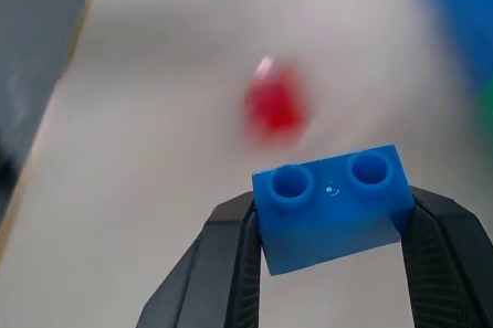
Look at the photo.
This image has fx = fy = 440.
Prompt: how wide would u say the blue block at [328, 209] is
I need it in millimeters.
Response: Roughly 32 millimeters.

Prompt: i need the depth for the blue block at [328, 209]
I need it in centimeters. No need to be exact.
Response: Roughly 9 centimeters.

